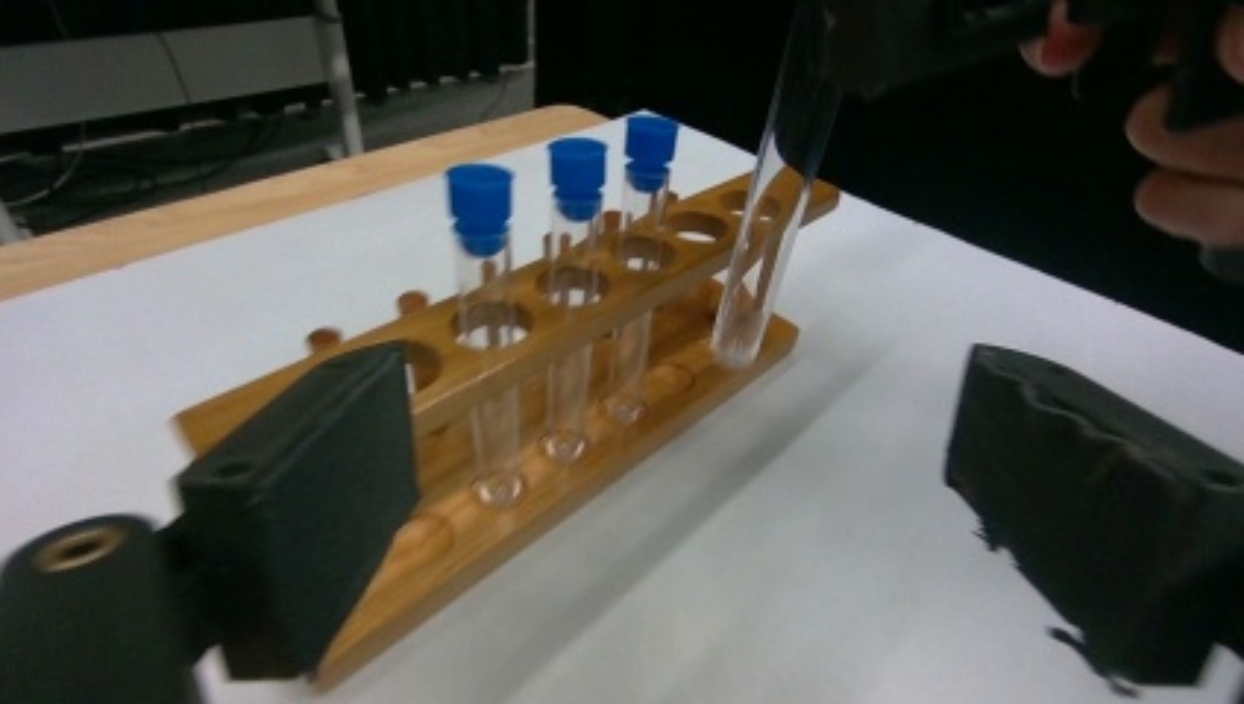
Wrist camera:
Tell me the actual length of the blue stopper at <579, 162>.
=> 2.1 cm
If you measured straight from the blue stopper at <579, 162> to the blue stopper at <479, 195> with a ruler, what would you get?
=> 3.2 cm
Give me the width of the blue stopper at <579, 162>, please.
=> 1.4 cm
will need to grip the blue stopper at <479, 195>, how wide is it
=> 1.3 cm
